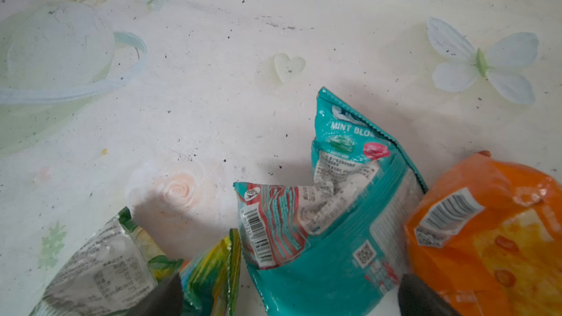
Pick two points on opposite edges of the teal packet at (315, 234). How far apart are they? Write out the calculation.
Actual size ≈ 13.0 cm
Edges: (260, 295), (399, 143)
Size in pixels = √((399 − 260)² + (295 − 143)²) = 206 px
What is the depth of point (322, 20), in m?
0.255
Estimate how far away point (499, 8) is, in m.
0.242
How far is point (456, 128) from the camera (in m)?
0.205
